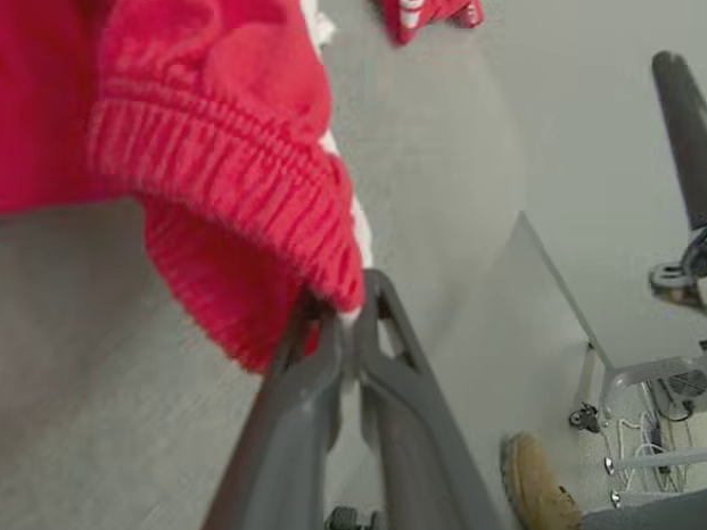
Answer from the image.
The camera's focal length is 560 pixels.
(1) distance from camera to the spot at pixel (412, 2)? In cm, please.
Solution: approximately 31 cm
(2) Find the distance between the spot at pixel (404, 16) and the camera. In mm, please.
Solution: approximately 315 mm
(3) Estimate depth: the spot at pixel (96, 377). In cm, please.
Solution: approximately 15 cm
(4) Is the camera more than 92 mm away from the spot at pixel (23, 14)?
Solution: yes
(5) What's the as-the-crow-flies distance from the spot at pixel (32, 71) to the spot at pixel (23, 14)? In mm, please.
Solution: approximately 15 mm
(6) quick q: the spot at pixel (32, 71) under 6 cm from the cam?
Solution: no
